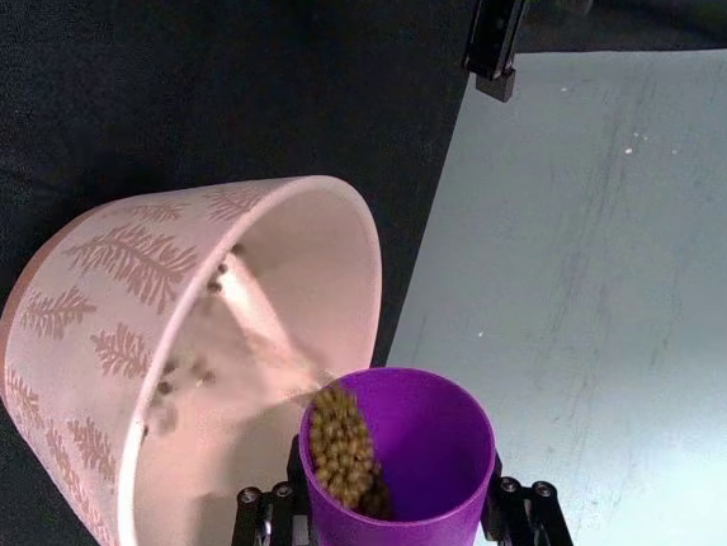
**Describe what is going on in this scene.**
A gripper is holding a purple cup and tipping small, round, brownish pieces into a pink pot decorated with leafy sprigs. Some of the pieces are already inside the pot. A dark surface and a pale, scuffed grey-blue surface fill the background.

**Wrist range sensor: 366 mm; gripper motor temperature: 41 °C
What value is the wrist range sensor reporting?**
The wrist range sensor is reporting 366 mm.

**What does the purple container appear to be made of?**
Smooth plastic, it seems

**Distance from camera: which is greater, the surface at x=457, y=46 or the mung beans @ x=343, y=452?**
surface at x=457, y=46

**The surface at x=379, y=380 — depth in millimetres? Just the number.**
160

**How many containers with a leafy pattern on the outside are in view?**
There is one container with a leafy pattern.

